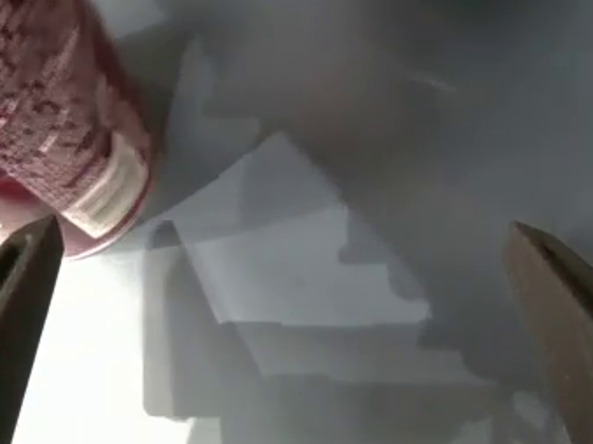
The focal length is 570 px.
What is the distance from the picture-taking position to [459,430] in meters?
0.183

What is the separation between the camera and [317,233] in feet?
0.634

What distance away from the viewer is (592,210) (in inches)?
8.11

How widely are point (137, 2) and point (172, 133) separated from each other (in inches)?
2.06

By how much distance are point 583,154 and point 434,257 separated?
0.216ft

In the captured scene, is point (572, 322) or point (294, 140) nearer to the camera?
point (572, 322)

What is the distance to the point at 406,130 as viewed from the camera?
0.205 meters

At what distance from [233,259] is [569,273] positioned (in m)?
0.107

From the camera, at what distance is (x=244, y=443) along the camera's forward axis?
175mm

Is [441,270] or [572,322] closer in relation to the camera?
[572,322]

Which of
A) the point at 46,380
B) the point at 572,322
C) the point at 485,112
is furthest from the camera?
the point at 485,112

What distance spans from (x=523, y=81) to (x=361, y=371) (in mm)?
118

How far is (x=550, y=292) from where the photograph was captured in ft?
0.351

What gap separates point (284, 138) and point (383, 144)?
0.113ft

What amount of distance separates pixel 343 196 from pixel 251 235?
0.112 ft

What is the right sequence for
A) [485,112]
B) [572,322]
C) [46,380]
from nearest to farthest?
1. [572,322]
2. [46,380]
3. [485,112]

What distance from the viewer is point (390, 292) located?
0.191 metres

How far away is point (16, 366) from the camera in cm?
9.3

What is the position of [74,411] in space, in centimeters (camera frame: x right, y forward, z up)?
(-7.0, 17.1, -5.9)

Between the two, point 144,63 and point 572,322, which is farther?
point 144,63

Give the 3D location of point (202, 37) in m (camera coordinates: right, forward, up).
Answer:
(-0.034, 0.205, 0.065)

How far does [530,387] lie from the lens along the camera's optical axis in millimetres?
189

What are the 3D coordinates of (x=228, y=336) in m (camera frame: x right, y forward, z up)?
(-0.022, 0.182, -0.037)
